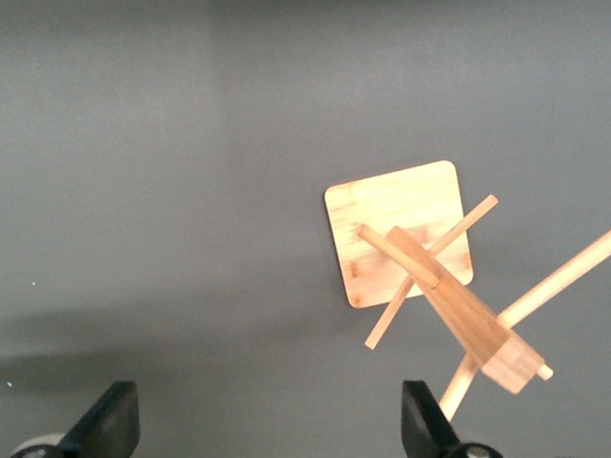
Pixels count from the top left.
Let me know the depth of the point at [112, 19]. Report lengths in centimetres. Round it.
Around 53 cm.
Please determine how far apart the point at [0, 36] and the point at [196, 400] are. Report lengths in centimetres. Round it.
~53 cm
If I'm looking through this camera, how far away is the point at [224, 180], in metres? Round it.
0.56 m.
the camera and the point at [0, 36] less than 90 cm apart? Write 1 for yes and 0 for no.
1
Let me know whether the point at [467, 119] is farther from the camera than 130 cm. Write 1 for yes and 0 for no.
0
